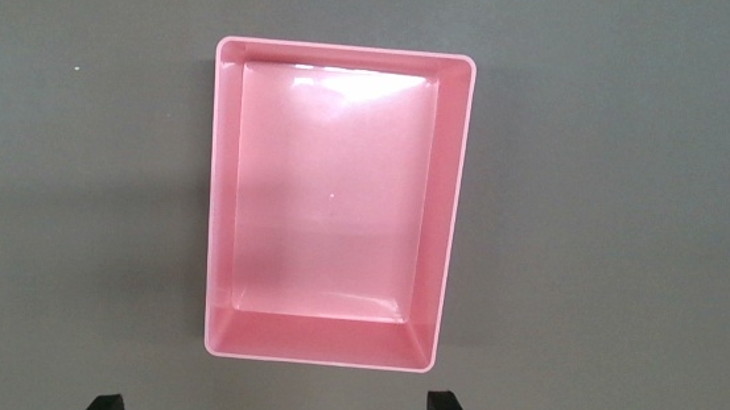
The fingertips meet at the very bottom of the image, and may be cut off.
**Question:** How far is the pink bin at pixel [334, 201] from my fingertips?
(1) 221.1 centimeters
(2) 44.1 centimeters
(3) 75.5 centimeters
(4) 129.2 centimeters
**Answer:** 2

